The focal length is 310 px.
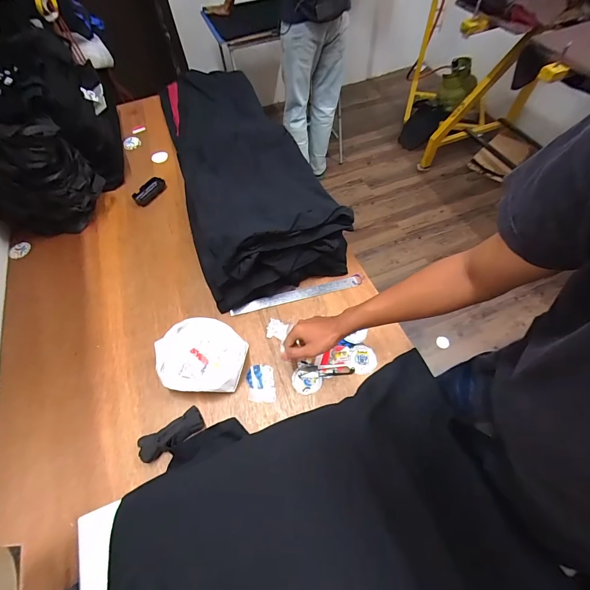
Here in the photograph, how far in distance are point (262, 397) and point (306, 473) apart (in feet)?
0.552

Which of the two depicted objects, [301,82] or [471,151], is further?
[471,151]

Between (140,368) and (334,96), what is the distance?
5.880ft

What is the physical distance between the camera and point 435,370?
1479 millimetres

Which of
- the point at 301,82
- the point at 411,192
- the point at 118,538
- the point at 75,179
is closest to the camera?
the point at 118,538

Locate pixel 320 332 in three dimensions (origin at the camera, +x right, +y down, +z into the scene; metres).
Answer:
(0.048, 0.069, 0.584)

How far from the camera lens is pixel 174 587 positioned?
457 millimetres

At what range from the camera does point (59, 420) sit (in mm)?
654

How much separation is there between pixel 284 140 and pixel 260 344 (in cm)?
61.7

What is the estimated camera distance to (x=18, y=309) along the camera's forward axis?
0.819 m

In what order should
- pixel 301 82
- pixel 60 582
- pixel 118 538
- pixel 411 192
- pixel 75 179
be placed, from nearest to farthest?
pixel 118 538, pixel 60 582, pixel 75 179, pixel 301 82, pixel 411 192

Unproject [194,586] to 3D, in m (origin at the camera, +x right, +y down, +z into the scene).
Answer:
(-0.149, 0.435, 0.466)

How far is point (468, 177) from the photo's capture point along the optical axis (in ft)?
7.266

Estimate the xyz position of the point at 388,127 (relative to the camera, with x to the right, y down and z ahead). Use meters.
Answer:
(0.726, -1.292, 2.419)

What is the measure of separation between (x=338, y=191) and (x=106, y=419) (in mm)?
1849

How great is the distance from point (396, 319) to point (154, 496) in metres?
0.504

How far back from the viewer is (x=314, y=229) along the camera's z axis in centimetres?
70.1

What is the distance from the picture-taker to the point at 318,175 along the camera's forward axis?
2135mm

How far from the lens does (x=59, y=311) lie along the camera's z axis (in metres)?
0.791

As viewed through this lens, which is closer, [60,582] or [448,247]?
[60,582]

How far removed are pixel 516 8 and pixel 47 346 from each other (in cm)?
235.3

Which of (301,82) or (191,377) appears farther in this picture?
(301,82)

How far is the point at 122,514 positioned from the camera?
502 millimetres
